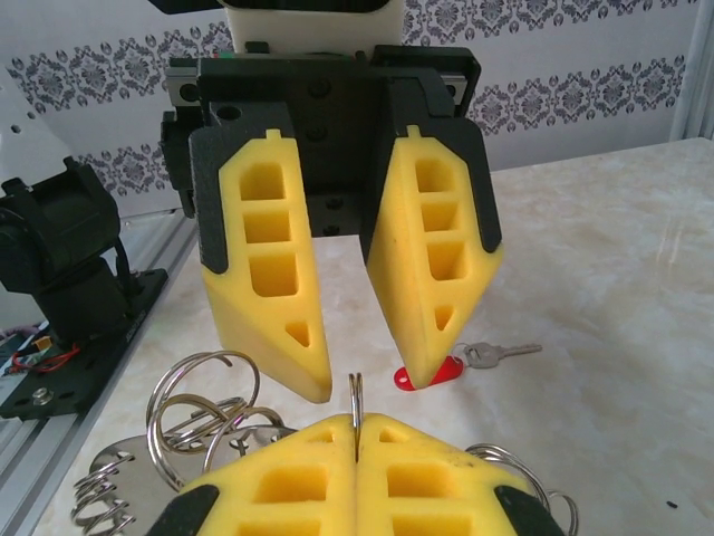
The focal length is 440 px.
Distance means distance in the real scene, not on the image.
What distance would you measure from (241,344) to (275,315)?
14 millimetres

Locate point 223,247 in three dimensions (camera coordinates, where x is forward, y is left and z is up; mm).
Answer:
(100, 31, 6)

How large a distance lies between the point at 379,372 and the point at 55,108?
0.598m

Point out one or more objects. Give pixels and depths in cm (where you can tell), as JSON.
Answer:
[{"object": "worktop", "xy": [625, 325], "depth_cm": 31.5}, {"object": "small ring", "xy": [356, 392]}]

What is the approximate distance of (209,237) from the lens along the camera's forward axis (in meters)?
0.100

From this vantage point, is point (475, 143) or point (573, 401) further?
point (573, 401)

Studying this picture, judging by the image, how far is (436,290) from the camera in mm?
108

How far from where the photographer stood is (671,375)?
27.2 cm

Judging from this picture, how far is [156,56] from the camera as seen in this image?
574 millimetres

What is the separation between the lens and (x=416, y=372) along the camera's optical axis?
0.362 ft

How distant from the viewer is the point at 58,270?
32.7 cm

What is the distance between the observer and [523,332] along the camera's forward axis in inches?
12.84

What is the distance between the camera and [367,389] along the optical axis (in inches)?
11.85

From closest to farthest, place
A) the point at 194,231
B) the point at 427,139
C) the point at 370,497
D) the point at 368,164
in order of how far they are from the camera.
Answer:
the point at 370,497 → the point at 427,139 → the point at 368,164 → the point at 194,231

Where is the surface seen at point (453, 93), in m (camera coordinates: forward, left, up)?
(0.148, -0.032, 0.061)

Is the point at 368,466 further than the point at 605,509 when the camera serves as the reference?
No

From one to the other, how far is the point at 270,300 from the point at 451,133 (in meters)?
0.069

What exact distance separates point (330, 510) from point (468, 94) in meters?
0.136
